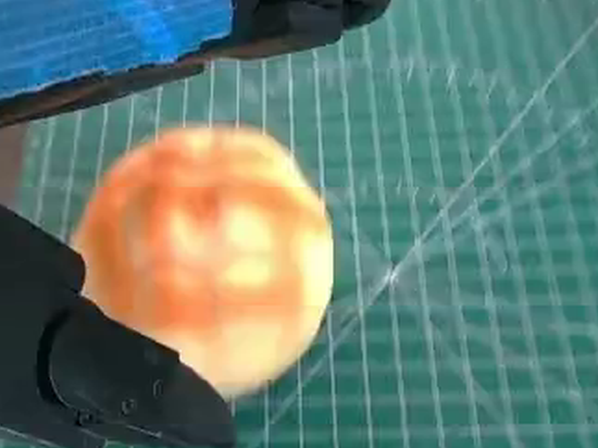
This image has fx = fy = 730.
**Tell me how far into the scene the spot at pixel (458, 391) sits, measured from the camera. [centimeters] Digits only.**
20.4

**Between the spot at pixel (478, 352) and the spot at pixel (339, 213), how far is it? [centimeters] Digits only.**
6.0

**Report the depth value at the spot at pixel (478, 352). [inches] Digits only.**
8.3

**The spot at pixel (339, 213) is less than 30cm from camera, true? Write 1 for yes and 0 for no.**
1

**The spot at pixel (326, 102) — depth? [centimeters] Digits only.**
25.7

